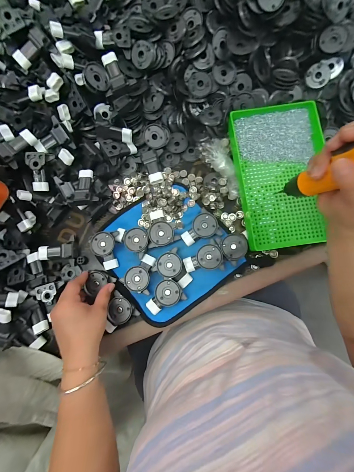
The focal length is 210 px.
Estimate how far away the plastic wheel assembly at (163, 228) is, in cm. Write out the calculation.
Edge pixels: (161, 209), (161, 246)
Real span ~ 6.6 cm
Span in the image = 246 - 209 = 37 px
Depth = focal length * real span / span in the image = 210 * 6.6 / 37 = 37.5 cm
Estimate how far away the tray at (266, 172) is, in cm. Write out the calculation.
Edge pixels: (272, 105), (292, 247)
Real span ~ 24.7 cm
Span in the image = sqrt((292 - 272)**2 + (247 - 105)**2) = 143 px
Depth = focal length * real span / span in the image = 210 * 24.7 / 143 = 36.3 cm
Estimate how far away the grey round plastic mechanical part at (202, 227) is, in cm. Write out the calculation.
Edge pixels: (184, 242), (215, 216)
Real span ~ 7.1 cm
Span in the image = sqrt((215 - 184)**2 + (242 - 216)**2) = 40 px
Depth = focal length * real span / span in the image = 210 * 7.1 / 40 = 37.3 cm
